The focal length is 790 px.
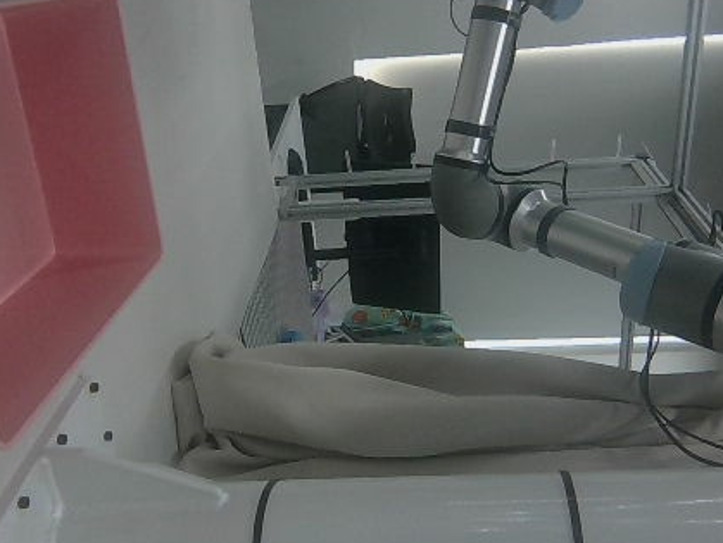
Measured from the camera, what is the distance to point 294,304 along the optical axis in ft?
6.649

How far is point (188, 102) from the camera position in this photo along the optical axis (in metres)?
1.195

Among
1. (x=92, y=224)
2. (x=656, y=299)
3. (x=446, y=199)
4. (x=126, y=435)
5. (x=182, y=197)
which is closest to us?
(x=92, y=224)

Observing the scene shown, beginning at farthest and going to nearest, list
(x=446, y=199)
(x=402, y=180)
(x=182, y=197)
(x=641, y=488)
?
(x=402, y=180), (x=446, y=199), (x=182, y=197), (x=641, y=488)

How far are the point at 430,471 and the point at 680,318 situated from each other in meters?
0.377

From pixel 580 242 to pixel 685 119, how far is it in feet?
1.959

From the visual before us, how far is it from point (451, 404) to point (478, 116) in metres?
0.501

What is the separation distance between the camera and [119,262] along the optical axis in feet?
2.372

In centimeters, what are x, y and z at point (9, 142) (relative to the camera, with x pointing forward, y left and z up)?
(67.0, 29.6, 10.9)

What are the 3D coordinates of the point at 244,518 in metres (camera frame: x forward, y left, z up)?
(0.673, 0.099, -0.209)

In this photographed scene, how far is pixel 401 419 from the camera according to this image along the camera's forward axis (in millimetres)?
1039

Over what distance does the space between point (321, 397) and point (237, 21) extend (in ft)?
2.783

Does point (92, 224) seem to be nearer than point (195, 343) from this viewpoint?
Yes

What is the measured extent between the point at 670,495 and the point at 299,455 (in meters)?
0.540

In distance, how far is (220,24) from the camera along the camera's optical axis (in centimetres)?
140.7

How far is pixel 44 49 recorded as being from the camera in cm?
67.2

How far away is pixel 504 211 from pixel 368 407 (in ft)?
1.607

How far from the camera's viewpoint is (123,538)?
673 mm

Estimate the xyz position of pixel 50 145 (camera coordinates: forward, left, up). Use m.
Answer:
(0.704, 0.275, 0.111)

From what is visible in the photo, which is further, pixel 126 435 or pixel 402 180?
pixel 402 180

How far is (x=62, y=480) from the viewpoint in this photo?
0.686 m

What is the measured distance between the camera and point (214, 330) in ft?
4.188

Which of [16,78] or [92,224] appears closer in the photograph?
[16,78]
